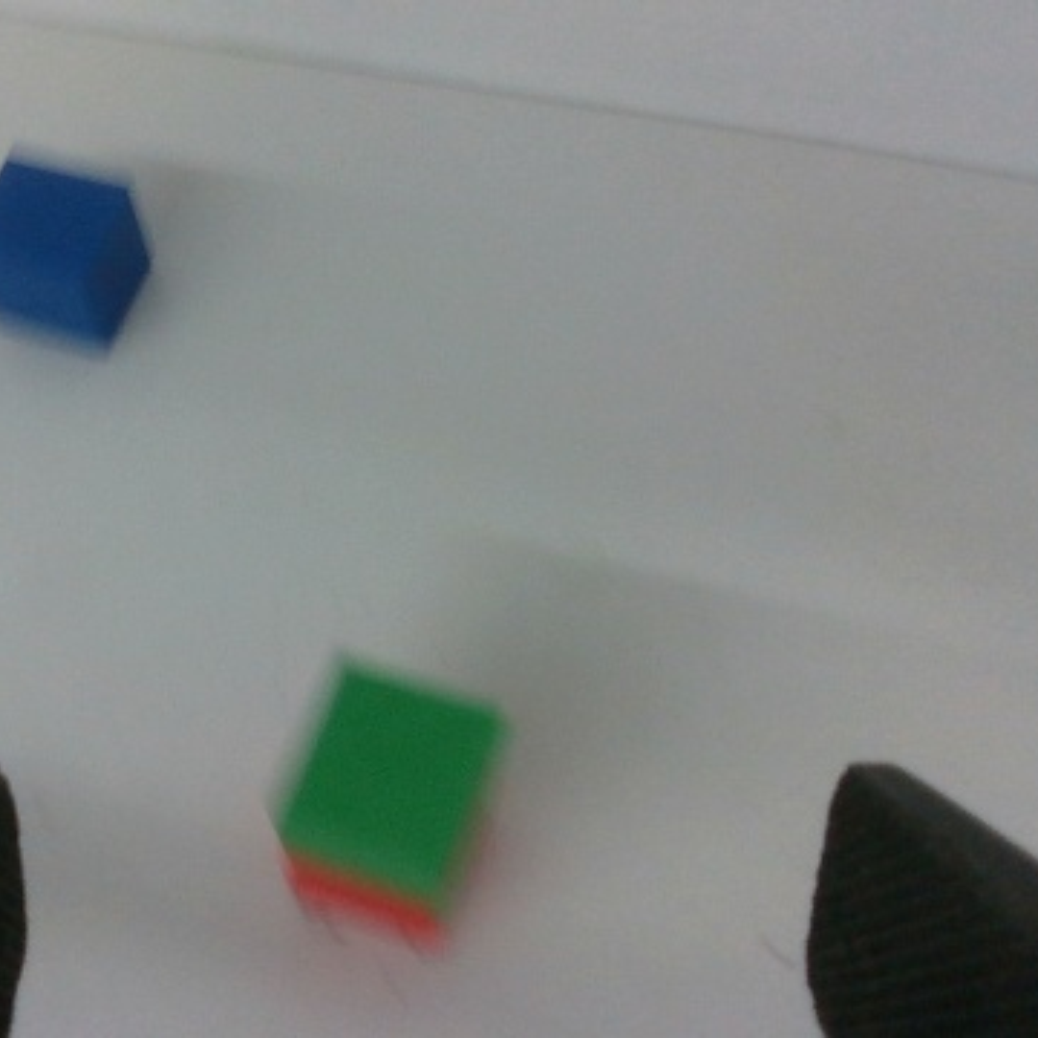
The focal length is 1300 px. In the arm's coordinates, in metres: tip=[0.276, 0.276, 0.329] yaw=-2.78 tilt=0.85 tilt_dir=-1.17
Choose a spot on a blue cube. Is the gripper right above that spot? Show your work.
Blue cube: pixel (59, 255)
Where the gripper would land: below the picture
Offset right in the picture ≈ -0.122 m
Offset up in the picture ≈ 0.280 m
Picture right, in the arm's axes = (cos(yaw), sin(yaw)) = (cos(-2.78), sin(-2.78)) = (-0.935, -0.354)
Picture up, in the arm's axes = (-sin(yaw), cos(yaw)) = (0.354, -0.935)
Move = offset right · picture right + offset up · picture up = -0.122 · (-0.935, -0.354) + 0.280 · (0.354, -0.935) = (0.213, -0.219) m
Target = tip + move = (0.276, 0.276) + (0.213, -0.219) = (0.489, 0.057) m
Distance to move = √(0.213² + (-0.219)²) = 0.305 m
Lined up (within 0.02 m)? 0.305 ≥ 0.02, so no
